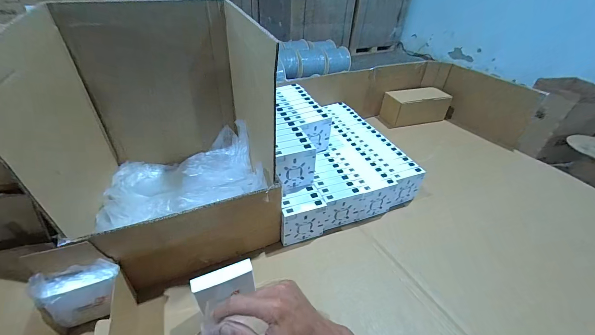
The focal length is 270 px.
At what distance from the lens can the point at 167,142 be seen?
63.6 cm

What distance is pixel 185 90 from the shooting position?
584 mm

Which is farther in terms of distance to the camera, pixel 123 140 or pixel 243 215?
pixel 123 140

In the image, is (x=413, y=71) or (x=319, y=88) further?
(x=413, y=71)

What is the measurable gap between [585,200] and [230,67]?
0.97 meters

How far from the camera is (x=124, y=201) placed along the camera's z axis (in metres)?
0.48

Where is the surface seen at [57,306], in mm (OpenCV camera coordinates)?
(-311, 180, 349)

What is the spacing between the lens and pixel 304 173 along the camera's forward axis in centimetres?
52.6

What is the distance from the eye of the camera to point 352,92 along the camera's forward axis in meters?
0.86

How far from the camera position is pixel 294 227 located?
0.51 m

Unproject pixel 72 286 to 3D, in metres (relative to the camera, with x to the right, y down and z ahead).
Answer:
(-0.296, 0.157, 0.355)

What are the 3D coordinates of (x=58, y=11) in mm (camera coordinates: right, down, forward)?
(-369, -242, 416)

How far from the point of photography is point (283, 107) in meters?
0.62

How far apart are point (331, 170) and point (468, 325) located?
35.5 centimetres

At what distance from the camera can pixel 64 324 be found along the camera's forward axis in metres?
0.37

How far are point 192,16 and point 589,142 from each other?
7.330 ft

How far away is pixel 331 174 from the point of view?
584 mm

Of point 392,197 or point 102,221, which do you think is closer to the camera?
point 102,221

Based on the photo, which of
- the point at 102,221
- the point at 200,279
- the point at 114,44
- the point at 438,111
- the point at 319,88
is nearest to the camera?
the point at 200,279

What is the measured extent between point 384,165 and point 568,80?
1959 millimetres

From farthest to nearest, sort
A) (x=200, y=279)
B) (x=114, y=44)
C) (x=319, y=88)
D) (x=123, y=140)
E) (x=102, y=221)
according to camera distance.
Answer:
1. (x=319, y=88)
2. (x=123, y=140)
3. (x=114, y=44)
4. (x=102, y=221)
5. (x=200, y=279)

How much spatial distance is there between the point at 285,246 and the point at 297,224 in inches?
2.33

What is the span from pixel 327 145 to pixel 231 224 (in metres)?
0.30
